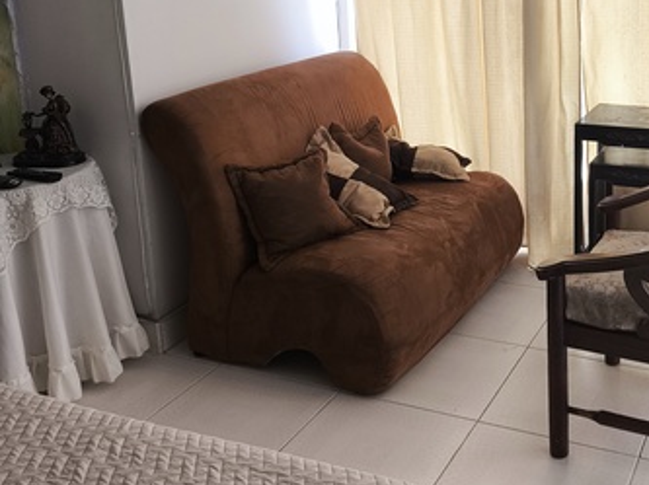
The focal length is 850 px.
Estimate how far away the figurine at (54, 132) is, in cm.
270.4
